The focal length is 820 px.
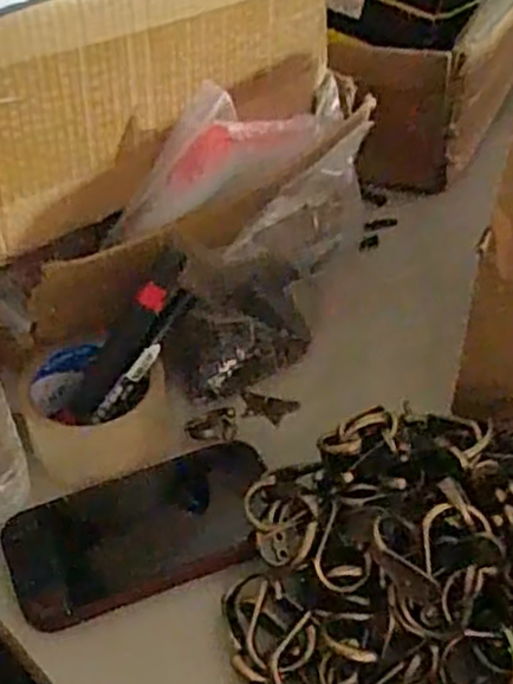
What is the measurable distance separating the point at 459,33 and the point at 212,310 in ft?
1.008

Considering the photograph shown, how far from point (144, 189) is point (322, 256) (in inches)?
4.86

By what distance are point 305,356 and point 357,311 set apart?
0.247ft

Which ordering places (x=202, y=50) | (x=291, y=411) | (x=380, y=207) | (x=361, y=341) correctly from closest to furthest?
(x=202, y=50), (x=291, y=411), (x=361, y=341), (x=380, y=207)

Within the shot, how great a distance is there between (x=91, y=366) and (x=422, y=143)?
35.1cm

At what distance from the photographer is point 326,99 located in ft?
2.026

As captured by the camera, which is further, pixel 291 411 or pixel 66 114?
pixel 291 411

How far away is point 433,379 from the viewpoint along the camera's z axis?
537mm

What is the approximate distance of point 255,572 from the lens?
44.2 centimetres

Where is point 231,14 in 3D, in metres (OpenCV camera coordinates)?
(-0.016, -0.186, 0.501)

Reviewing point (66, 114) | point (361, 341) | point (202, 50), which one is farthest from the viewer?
point (361, 341)

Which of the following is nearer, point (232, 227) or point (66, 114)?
point (66, 114)

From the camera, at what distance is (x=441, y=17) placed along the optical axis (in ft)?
2.168

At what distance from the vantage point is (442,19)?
0.662m

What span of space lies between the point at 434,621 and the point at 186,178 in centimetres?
28.1

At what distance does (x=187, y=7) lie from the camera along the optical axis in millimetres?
474

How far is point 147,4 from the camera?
0.454 metres

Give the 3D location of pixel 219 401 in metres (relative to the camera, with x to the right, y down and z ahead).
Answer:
(-0.026, 0.041, 0.556)

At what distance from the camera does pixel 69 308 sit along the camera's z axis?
0.506 metres

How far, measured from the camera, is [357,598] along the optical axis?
41.4cm

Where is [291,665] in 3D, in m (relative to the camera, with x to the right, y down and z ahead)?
(0.018, 0.162, 0.398)

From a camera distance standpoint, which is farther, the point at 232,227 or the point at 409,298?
the point at 409,298

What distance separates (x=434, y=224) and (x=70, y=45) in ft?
1.202
